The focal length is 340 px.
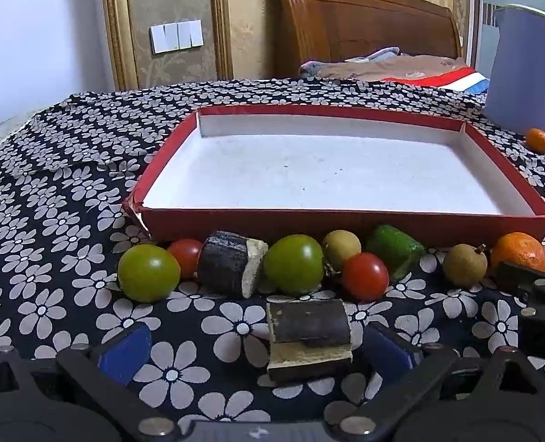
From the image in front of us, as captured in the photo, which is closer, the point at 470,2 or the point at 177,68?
the point at 177,68

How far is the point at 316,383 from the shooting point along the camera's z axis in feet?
0.442

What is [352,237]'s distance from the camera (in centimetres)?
20.6

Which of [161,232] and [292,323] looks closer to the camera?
[292,323]

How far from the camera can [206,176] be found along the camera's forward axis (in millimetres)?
308

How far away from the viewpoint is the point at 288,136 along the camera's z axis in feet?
1.233

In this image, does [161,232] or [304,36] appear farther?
[304,36]

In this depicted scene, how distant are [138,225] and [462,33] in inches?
126.24

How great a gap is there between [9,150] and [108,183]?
0.310 meters

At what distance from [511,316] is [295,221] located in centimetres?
14.9

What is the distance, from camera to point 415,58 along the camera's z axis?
4.862 feet

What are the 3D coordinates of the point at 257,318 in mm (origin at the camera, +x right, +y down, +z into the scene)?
(-8, 50, 172)

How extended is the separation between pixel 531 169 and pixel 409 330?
0.344 m

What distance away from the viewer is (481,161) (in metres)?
0.320

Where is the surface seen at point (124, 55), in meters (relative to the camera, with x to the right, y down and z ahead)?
(-0.419, -0.486, 0.844)

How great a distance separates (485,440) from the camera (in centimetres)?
4.6

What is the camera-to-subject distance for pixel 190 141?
13.56 inches
